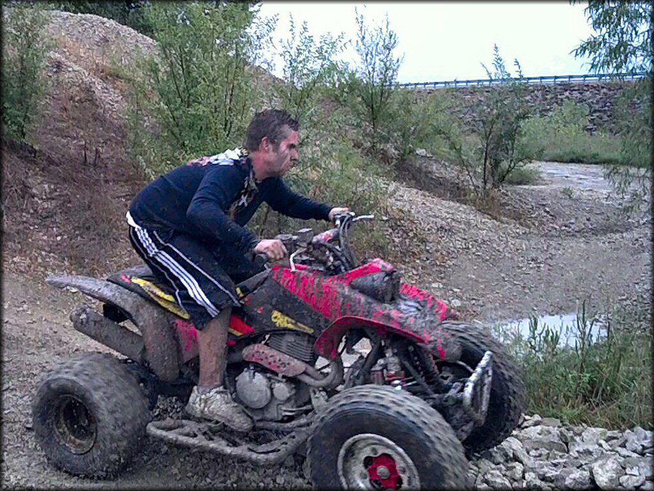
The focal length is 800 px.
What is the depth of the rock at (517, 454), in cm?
478.5
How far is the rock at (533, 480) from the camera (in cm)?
444.1
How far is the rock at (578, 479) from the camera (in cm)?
439.1
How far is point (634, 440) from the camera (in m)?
4.83
